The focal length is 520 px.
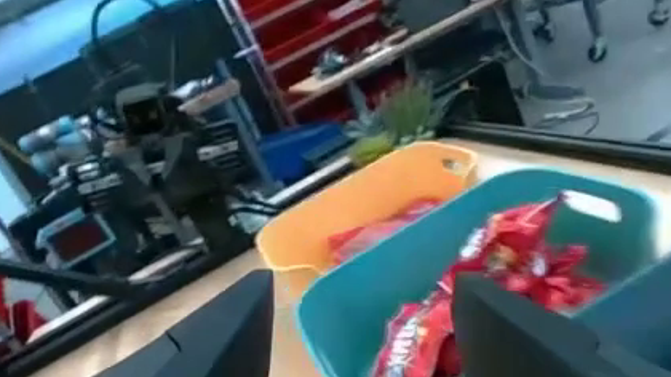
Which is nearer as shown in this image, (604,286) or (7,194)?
(604,286)

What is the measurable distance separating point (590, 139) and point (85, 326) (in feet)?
2.19

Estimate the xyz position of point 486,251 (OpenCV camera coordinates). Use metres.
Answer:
(0.086, 0.036, 0.299)

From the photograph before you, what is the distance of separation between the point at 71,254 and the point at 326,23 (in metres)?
2.04

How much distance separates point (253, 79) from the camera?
3.35 metres

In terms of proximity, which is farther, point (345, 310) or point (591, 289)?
point (345, 310)

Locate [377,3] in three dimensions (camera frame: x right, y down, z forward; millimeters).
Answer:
(260, -1154, 3283)

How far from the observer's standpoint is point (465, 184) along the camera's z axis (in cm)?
46.3

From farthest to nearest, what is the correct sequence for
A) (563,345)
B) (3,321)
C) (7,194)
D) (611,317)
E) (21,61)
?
1. (21,61)
2. (7,194)
3. (3,321)
4. (611,317)
5. (563,345)

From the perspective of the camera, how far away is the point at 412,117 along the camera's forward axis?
2.100 ft

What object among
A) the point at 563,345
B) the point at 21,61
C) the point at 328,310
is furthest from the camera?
the point at 21,61

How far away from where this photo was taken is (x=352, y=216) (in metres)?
0.56

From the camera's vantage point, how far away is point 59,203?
2.68 m

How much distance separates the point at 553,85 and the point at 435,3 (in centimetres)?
90.6

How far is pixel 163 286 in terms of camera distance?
2.335ft

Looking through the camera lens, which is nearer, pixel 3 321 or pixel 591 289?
pixel 591 289

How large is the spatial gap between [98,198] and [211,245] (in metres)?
0.22

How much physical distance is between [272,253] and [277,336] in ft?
0.27

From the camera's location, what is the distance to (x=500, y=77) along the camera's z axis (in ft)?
8.64

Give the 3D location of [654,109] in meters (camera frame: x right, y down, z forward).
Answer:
(1.485, -0.368, 2.470)

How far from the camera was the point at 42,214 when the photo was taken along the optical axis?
8.725 feet

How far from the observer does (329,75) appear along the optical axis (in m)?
3.20

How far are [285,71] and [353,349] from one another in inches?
122.59
